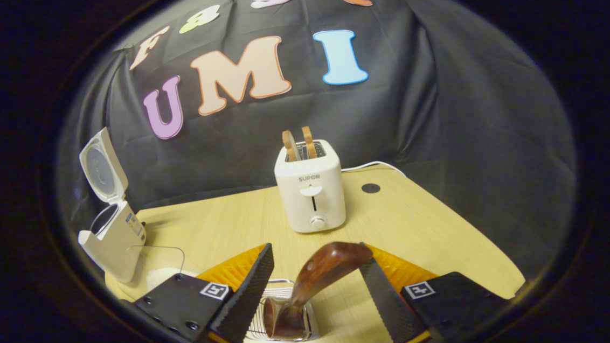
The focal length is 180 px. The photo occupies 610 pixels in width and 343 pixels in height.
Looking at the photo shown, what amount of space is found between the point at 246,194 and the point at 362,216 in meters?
0.38

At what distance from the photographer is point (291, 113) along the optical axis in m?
0.58

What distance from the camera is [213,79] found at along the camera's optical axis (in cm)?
50.8

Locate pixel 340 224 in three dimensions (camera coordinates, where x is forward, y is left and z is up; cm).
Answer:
(33.5, -7.3, -12.4)

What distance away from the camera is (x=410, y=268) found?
84 mm

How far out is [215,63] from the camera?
0.48 metres

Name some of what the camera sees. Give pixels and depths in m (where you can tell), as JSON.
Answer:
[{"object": "wire chopstick holder", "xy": [260, 325]}, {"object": "tabletop", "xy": [416, 222], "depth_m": 0.300}, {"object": "white toaster", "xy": [311, 195], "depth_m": 0.283}]

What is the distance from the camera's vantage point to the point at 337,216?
1.050 ft

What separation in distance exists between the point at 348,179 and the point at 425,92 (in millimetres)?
509

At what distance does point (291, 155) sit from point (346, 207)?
0.19 meters

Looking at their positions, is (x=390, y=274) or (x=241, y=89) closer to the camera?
(x=390, y=274)

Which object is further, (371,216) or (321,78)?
(321,78)

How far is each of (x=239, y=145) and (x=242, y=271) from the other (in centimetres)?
59.2

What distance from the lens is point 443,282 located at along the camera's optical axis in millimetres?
51

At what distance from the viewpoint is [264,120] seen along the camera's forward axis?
584 mm

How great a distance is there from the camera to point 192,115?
0.55 metres

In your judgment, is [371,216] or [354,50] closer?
[371,216]

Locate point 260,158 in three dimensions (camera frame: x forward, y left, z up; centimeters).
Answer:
(64.1, 17.1, 5.6)
